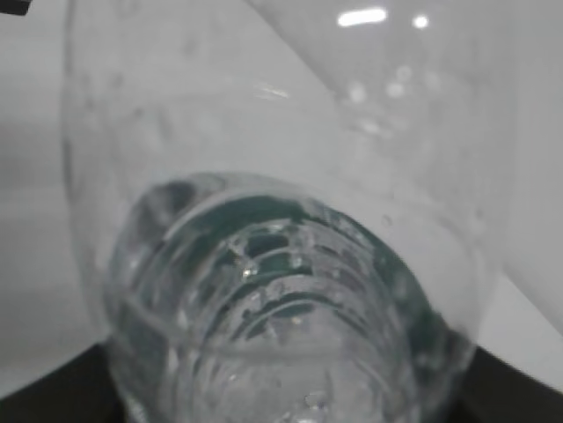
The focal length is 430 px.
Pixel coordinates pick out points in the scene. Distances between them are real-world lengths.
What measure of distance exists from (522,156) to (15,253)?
1.291 feet

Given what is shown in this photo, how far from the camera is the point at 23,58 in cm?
27.6

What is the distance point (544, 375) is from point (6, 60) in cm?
43.7

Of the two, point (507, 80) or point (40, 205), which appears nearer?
point (40, 205)

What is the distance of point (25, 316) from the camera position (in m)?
0.170

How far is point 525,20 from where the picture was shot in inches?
14.56

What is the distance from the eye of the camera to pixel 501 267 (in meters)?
0.419

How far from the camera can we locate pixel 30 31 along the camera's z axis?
0.300 meters

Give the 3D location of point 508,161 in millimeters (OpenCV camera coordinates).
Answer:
(201, -31, 389)

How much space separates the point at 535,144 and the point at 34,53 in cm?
40.1

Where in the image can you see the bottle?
(273, 292)

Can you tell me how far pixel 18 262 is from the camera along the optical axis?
0.184m

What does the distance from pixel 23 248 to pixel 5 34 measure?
6.84 inches

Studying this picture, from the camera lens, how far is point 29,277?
0.181 meters

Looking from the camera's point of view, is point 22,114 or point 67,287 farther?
point 22,114

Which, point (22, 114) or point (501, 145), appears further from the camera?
point (501, 145)

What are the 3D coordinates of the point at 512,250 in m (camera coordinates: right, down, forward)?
(0.215, 0.052, 0.409)

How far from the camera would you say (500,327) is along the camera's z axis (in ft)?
1.151
